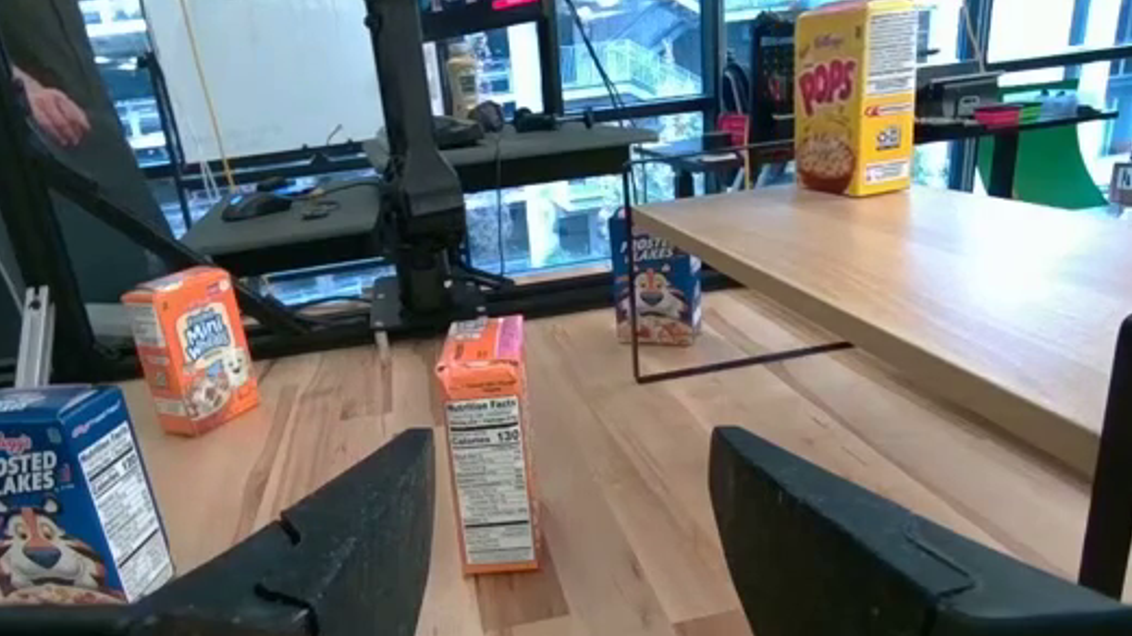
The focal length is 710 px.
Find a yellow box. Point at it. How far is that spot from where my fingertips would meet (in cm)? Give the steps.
Where the fingertips would meet: pixel (582, 454), depth ≈ 10.9 cm
Yellow box: pixel (856, 35), depth ≈ 45.0 cm
Forward = object depth - fingertip depth = 45.0 - 10.9 = 34.1 cm
Right of the fingertips ≈ 20.9 cm
Down from the fingertips ≈ -21.0 cm
Straight-line distance = sqrt(forward^2 + right^2 + down^2) = sqrt(34.1^2 + 20.9^2 + (-21.0)^2) = 45.2 cm
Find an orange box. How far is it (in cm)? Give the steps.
Location: (183, 310)
Edge pixels: (173, 276), (214, 425)
Apparent size = sqrt((214 - 173)^2 + (425 - 276)^2) = 155 px
Actual size ≈ 12.8 cm
Depth = focal length * actual size / apparent size = 710 * 12.8 / 155 = 58.6 cm
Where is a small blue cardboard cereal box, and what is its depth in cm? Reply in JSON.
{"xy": [38, 445], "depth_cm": 33.5}
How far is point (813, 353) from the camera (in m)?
0.609
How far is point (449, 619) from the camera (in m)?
0.352
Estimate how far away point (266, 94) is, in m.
2.358
